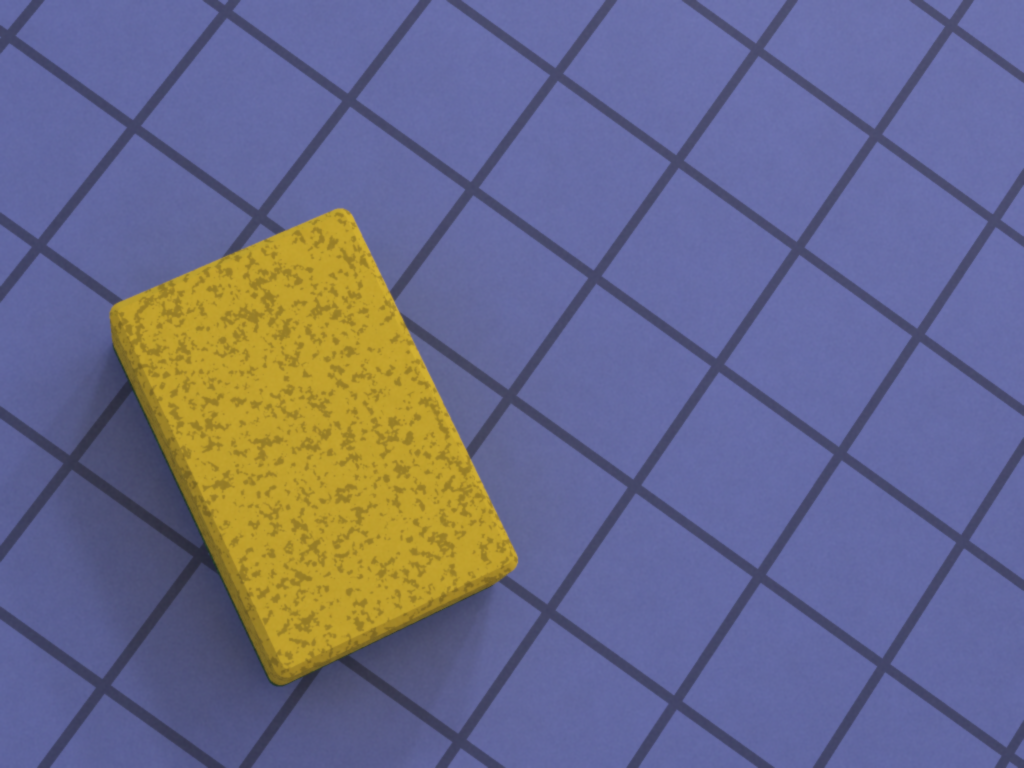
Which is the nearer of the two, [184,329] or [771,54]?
[184,329]

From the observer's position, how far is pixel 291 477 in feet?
1.79

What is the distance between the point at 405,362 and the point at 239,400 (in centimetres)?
4.2

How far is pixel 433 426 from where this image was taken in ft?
1.81

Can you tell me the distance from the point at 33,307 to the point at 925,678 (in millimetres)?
257

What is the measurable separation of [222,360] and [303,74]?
0.322ft

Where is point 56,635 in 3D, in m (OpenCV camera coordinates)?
(-0.116, 0.064, 0.566)

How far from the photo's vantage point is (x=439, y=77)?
0.61 meters

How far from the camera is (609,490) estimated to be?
596 millimetres

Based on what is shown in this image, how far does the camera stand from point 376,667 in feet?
1.89

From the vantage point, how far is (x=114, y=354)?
583mm

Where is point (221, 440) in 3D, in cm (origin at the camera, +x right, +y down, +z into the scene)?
(-7.1, 1.4, 54.4)

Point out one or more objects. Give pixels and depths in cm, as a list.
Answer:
- sponge (310,445): 54.7 cm

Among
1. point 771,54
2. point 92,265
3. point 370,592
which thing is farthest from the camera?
point 771,54

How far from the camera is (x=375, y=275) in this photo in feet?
1.83

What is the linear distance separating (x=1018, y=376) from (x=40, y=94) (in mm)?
278

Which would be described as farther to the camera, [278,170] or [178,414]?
[278,170]

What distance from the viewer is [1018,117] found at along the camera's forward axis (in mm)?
635
